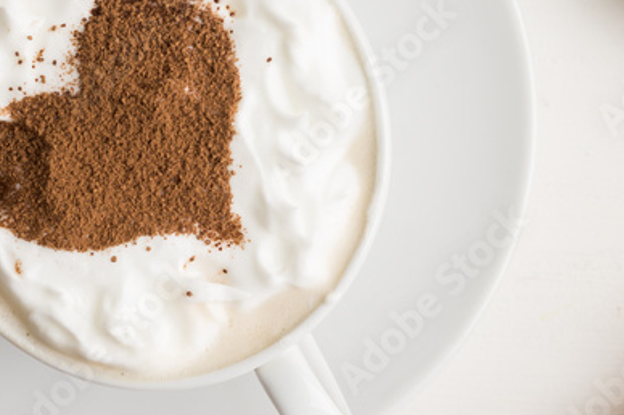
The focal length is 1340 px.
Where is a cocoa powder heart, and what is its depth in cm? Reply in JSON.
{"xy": [121, 129], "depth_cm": 24.6}
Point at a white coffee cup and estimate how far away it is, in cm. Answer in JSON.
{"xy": [283, 158], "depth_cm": 25.2}
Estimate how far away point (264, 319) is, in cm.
25.6
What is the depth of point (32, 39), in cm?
24.6
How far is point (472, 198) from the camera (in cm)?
30.6
